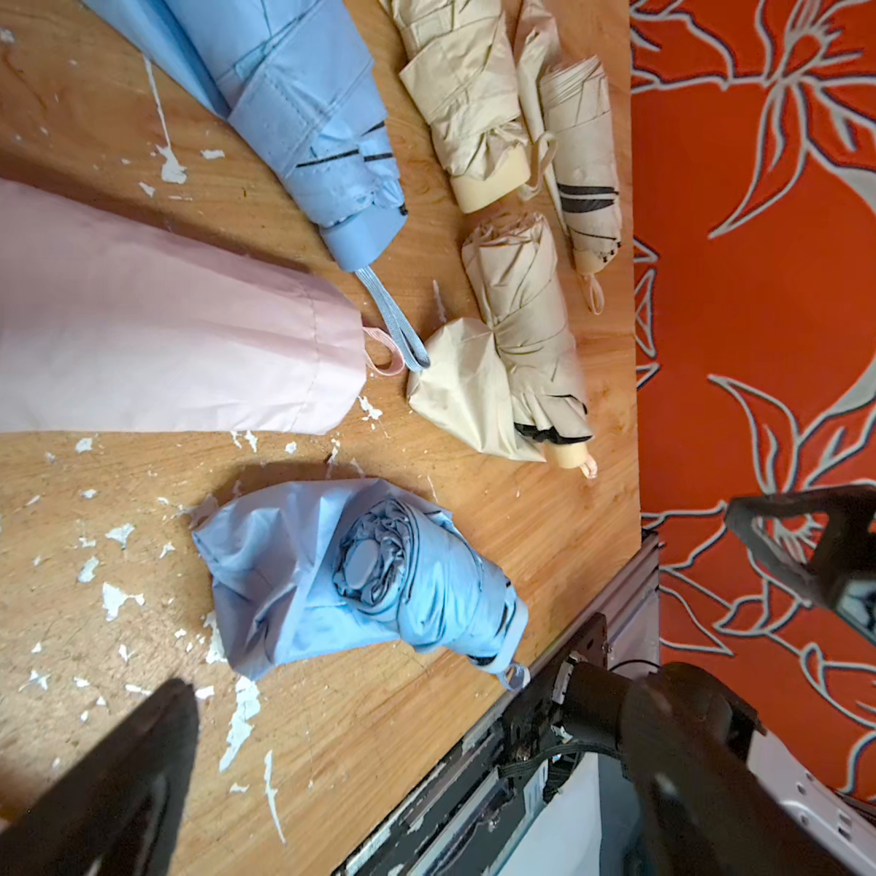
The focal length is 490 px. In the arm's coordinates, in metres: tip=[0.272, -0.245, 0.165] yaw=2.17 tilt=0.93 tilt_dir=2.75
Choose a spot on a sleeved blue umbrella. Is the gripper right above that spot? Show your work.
Sleeved blue umbrella: pixel (276, 62)
Going straight down, the gripper lands at: (130, 559)
Gap right in the picture ≈ 0.037 m
Gap up in the picture ≈ 0.180 m
Picture right, in the arm's axes = (cos(yaw), sin(yaw)) = (cos(2.17), sin(2.17)) = (-0.564, 0.826)
Picture up, in the arm's axes = (-sin(yaw), cos(yaw)) = (-0.826, -0.564)
Move = gap right × picture right + gap up × picture up = 0.037 × (-0.564, 0.826) + 0.180 × (-0.826, -0.564) = (-0.170, -0.071) m
Target = tip + move = (0.272, -0.245) + (-0.170, -0.071) = (0.102, -0.316) m
Length of the move = √((-0.170)² + (-0.071)²) = 0.184 m
Lined up (within 0.02 m)? 0.184 ≥ 0.02, so no
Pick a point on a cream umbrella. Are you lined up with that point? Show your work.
Cream umbrella: pixel (460, 71)
Going straight down, the gripper lands at: (130, 559)
Gap right in the picture ≈ 0.157 m
Gap up in the picture ≈ 0.235 m
Picture right, in the arm's axes = (cos(yaw), sin(yaw)) = (cos(2.17), sin(2.17)) = (-0.564, 0.826)
Picture up, in the arm's axes = (-sin(yaw), cos(yaw)) = (-0.826, -0.564)
Move = gap right × picture right + gap up × picture up = 0.157 × (-0.564, 0.826) + 0.235 × (-0.826, -0.564) = (-0.283, -0.003) m
Target = tip + move = (0.272, -0.245) + (-0.283, -0.003) = (-0.011, -0.248) m
Length of the move = √((-0.283)² + (-0.003)²) = 0.283 m
Lined up (within 0.02 m)? 0.283 ≥ 0.02, so no
